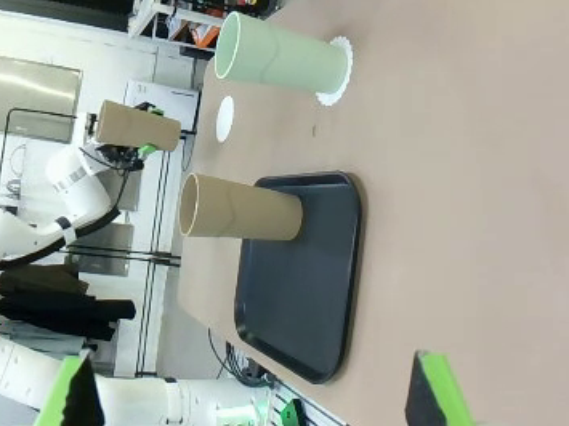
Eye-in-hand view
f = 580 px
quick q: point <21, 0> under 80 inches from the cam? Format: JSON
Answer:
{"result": false}
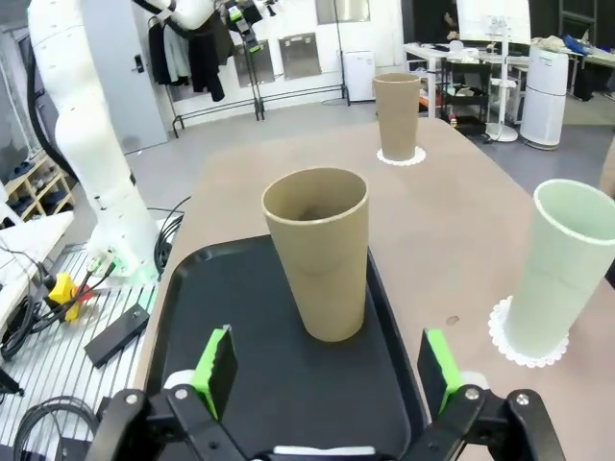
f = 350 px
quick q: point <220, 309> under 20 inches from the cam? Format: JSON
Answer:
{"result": true}
